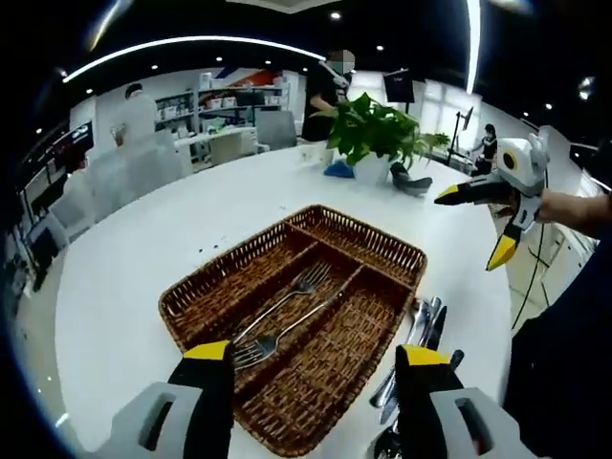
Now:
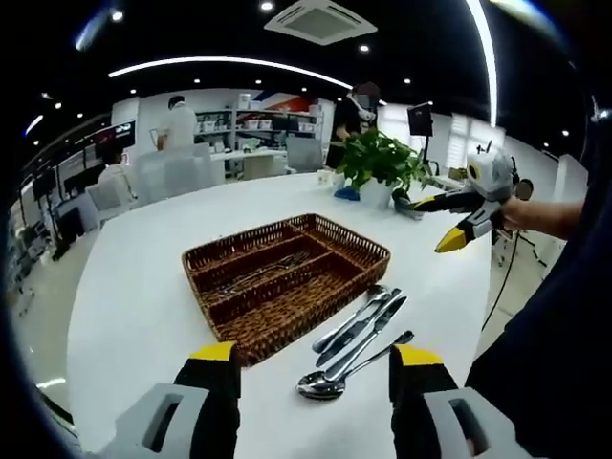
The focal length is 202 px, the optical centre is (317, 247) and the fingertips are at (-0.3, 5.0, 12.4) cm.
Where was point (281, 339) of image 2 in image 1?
[334, 409]
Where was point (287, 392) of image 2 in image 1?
out of view
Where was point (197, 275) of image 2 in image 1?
[184, 325]
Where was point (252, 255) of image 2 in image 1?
[257, 286]
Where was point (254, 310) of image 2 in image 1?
[284, 370]
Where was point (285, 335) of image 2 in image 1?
[338, 401]
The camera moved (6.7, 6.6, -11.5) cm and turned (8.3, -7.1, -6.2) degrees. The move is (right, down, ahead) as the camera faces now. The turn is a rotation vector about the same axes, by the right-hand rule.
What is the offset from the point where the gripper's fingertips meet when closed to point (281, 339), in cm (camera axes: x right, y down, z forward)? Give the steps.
In image 1: (334, 409)
Lens distortion: too large to triangulate
Estimated depth ≈ 23.4 cm
Right of the camera ≈ -4.5 cm
Down from the camera ≈ 11.6 cm
From the fingertips = (right, down, depth) - fingertips = (-4.5, 11.6, 23.4) - (-0.3, 5.0, 12.4) = (-4.2, 6.6, 11.0) cm
Between the fingers? no
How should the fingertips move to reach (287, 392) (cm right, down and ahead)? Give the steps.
In image 1: out of view, so can't triangulate
Estimated depth ≈ 18.6 cm
Right of the camera ≈ -3.4 cm
Down from the camera ≈ 16.5 cm
From the fingertips = (right, down, depth) - fingertips = (-3.4, 16.5, 18.6) - (-0.3, 5.0, 12.4) = (-3.1, 11.5, 6.2) cm
Between the fingers? no
